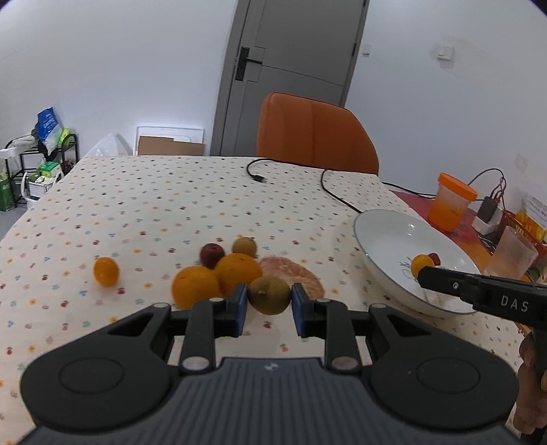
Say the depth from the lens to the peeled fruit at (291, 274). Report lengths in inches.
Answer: 9.2
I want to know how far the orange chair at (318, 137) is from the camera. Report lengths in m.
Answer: 0.737
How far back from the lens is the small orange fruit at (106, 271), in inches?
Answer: 7.2
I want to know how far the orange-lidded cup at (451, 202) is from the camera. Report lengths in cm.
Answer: 44.2
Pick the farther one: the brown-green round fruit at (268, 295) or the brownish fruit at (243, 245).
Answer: brownish fruit
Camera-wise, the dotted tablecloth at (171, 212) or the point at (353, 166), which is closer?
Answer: dotted tablecloth at (171, 212)
